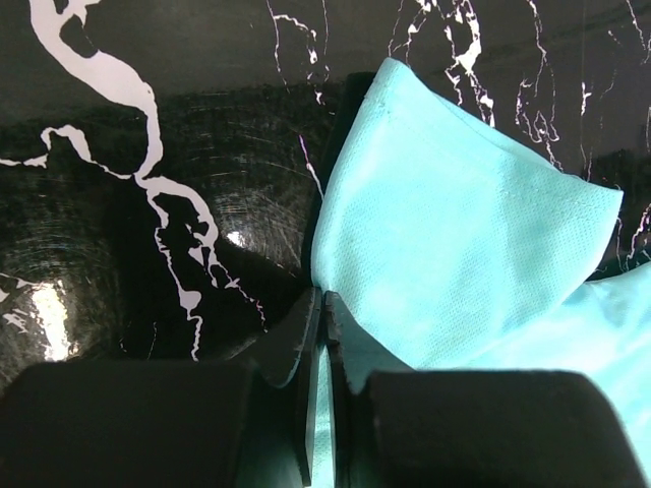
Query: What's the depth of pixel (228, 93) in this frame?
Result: 5.0 inches
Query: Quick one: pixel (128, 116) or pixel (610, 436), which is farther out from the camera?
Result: Pixel (128, 116)
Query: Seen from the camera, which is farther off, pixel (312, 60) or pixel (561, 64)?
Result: Pixel (561, 64)
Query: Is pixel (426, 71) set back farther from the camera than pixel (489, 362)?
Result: No
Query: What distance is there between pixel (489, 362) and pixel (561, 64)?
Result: 5.9 inches
